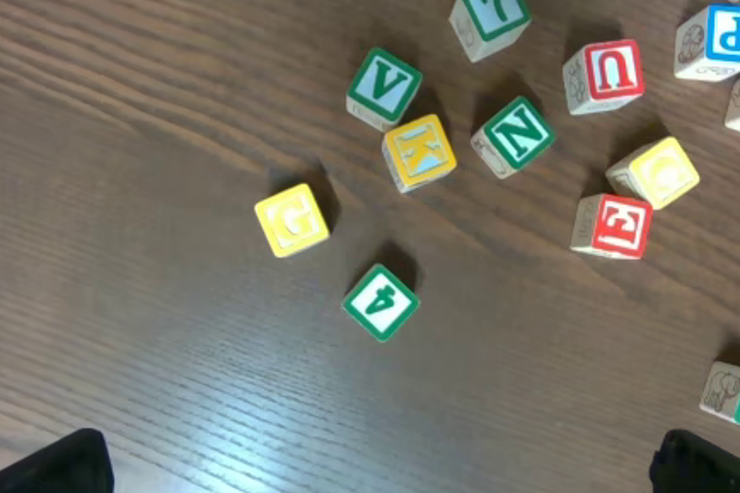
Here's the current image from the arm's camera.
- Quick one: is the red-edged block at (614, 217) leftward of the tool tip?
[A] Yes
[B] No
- [B]
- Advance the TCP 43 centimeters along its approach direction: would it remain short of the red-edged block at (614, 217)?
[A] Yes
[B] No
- [B]
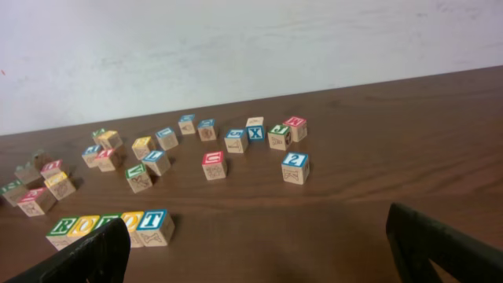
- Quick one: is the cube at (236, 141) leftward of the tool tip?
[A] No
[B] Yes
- [B]
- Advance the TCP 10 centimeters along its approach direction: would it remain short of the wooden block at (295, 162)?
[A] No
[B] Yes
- [B]
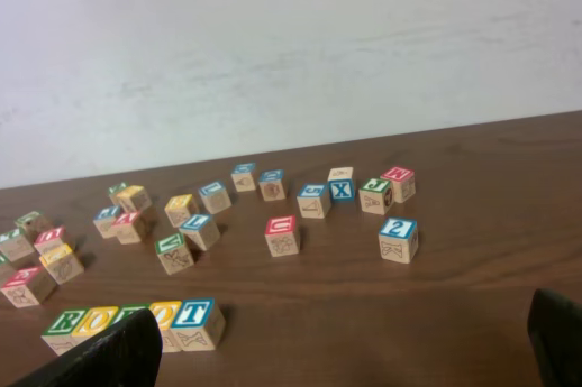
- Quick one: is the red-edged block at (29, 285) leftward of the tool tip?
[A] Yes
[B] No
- [A]
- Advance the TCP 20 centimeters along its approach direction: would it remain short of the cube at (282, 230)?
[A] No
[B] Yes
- [B]
